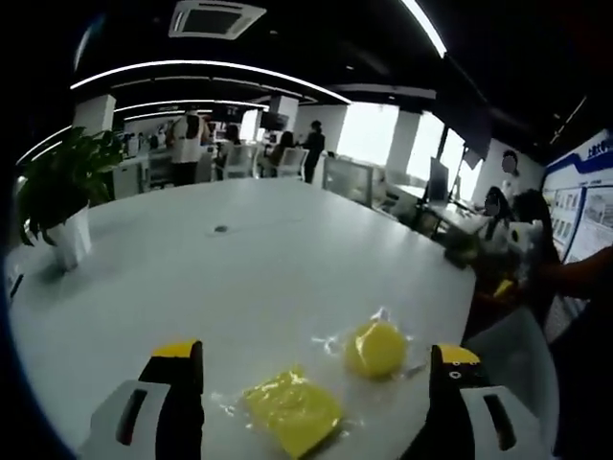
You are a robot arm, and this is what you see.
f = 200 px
- Depth-wise, which is further back, the spot at pixel (145, 248) or the spot at pixel (344, 366)?
1: the spot at pixel (344, 366) 2: the spot at pixel (145, 248)
- 2
- Answer this for the image: the spot at pixel (217, 406) closer to the camera than the spot at pixel (170, 170)?
1: Yes 2: No
- 1
- Is it the case that the spot at pixel (409, 104) lies farther from the camera than the spot at pixel (171, 274)?
1: No 2: Yes
- 2
- Tell me how far into the scene the spot at pixel (318, 330) sits, measured from the camera.
1: 19 inches 2: 11 inches
- 2
